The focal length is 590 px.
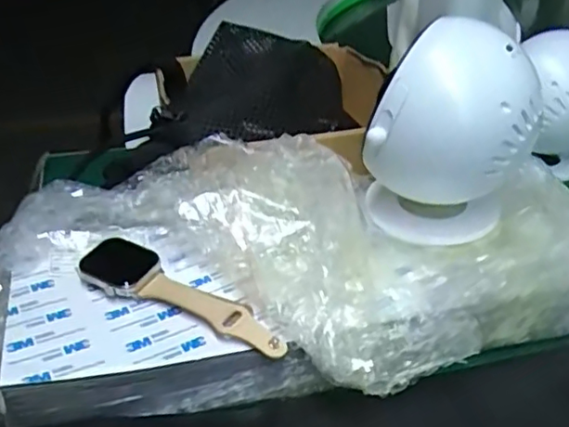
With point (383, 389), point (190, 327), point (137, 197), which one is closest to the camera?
point (383, 389)

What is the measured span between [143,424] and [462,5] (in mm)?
396

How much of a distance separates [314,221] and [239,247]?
0.046 m

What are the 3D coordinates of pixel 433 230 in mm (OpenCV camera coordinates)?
(94, 11, 374)

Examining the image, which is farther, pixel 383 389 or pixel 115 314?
pixel 115 314

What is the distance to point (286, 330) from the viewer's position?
0.991 feet

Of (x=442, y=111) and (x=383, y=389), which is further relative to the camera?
(x=442, y=111)

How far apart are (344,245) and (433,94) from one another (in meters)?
0.095

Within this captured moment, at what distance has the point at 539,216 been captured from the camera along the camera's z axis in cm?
37.2

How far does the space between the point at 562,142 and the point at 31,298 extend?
46.2 centimetres

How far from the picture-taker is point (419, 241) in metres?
0.366

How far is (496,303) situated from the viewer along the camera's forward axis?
32.7 centimetres

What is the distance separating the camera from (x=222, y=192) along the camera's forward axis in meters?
0.352

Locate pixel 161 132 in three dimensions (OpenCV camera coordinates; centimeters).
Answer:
(-8.3, -5.5, 39.8)

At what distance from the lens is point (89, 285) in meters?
0.331

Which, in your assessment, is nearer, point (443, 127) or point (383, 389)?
point (383, 389)

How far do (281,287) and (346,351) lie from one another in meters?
0.050

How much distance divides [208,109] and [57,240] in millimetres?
128

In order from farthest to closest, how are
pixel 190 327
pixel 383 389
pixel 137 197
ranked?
1. pixel 137 197
2. pixel 190 327
3. pixel 383 389

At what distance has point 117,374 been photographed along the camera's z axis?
0.283 meters

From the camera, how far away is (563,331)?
354 millimetres

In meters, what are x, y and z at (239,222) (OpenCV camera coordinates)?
(-0.026, 0.005, 0.346)

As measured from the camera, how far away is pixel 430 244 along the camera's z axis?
365 millimetres
